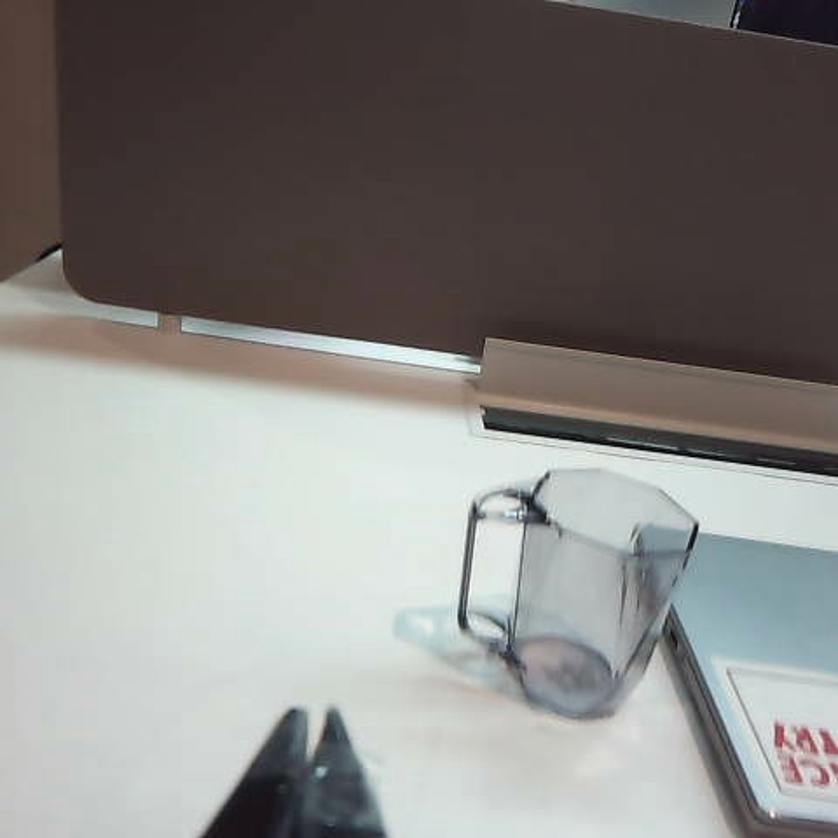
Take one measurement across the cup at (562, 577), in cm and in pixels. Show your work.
Physical size ≈ 11.8 cm
Edges: (520, 686), (604, 471)
Size in pixels = √((604 − 520)² + (686 − 471)²) = 231 px
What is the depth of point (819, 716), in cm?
39.1
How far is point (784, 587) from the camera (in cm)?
49.1
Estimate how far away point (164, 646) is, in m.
0.40
